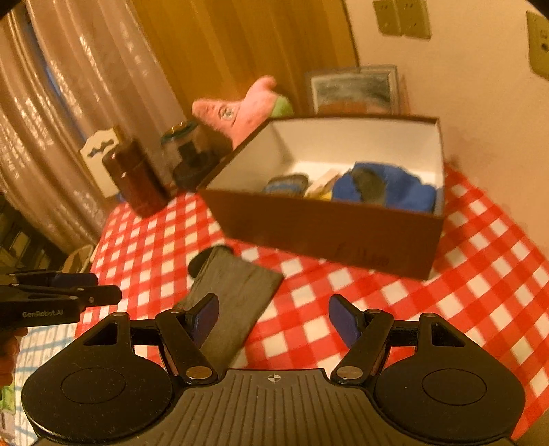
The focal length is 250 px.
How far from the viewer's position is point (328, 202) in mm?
266

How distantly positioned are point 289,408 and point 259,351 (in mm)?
272

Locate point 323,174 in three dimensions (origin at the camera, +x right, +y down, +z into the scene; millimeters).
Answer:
(102, -125, 497)

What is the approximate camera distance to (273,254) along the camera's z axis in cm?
39.7

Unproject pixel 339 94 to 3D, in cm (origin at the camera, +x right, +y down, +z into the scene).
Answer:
(15.2, -32.0, 49.8)

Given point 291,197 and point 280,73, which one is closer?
point 291,197

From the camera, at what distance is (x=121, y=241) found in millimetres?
564

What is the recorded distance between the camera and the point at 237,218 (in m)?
0.383

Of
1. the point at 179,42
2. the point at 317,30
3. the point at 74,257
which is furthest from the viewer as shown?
the point at 74,257

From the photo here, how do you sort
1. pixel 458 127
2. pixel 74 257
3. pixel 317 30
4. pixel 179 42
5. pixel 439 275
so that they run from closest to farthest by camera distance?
pixel 439 275, pixel 458 127, pixel 179 42, pixel 317 30, pixel 74 257

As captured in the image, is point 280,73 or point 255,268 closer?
point 255,268

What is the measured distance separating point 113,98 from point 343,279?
1503 millimetres

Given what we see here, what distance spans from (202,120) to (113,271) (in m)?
0.413

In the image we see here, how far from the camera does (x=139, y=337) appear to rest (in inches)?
3.19

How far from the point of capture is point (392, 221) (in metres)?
0.239

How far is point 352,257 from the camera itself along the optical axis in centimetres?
31.9

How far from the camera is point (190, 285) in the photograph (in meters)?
0.407

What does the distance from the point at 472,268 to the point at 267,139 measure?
44.1 cm

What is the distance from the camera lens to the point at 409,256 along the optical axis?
0.263 m

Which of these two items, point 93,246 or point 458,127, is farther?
point 93,246

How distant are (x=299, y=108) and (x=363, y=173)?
393 millimetres

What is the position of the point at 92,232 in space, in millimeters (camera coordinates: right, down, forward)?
(-1400, -31, 1639)

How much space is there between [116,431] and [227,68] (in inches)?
26.57
